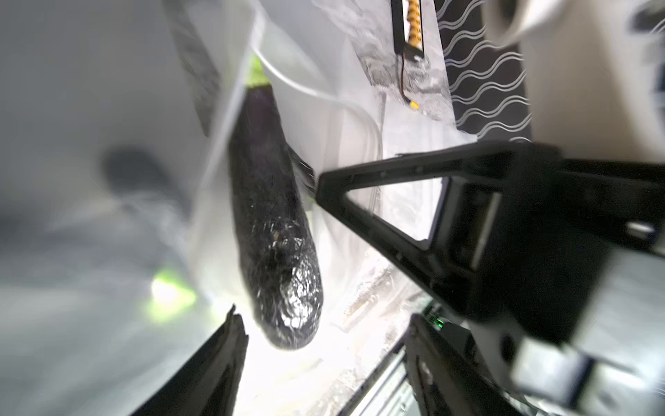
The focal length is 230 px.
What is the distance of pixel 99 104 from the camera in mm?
181

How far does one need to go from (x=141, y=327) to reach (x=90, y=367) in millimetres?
32

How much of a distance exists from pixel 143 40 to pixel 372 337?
42.4 cm

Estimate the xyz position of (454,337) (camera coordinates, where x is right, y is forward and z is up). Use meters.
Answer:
(0.225, 0.410, -0.232)

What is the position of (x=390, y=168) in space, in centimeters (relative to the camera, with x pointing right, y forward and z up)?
(2.8, 10.2, 1.2)

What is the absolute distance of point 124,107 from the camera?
0.190m

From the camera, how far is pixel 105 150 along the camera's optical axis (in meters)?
0.182

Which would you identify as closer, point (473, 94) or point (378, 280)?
point (378, 280)

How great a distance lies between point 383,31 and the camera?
15.55 inches

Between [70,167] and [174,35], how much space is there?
135 mm

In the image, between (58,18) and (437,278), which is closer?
(437,278)

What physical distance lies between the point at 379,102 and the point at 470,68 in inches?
12.70

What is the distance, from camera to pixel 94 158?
0.584 feet

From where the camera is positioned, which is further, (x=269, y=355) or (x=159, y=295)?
(x=269, y=355)

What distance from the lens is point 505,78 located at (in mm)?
493

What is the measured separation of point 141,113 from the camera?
196 mm

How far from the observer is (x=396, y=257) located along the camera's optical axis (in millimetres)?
115

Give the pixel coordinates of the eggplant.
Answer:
[273,224]
